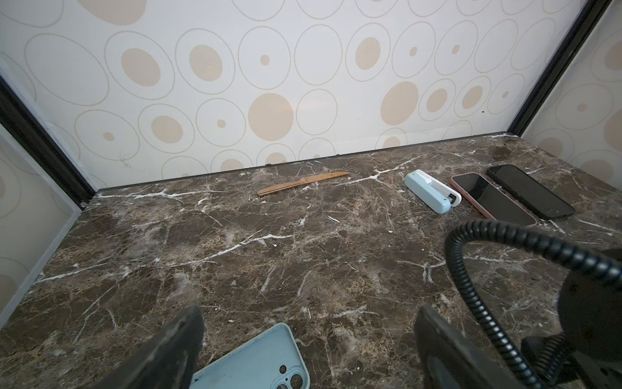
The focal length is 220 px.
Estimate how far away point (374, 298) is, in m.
0.31
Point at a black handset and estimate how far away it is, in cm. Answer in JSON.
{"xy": [538, 199], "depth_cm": 43.5}
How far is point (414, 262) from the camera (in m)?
0.35
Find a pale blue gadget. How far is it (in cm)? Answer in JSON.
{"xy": [437, 195], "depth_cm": 41.6}
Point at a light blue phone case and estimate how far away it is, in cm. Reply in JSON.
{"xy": [251, 366], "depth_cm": 25.2}
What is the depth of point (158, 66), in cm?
40.1
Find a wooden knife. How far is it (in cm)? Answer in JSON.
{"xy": [312, 179], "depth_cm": 49.4}
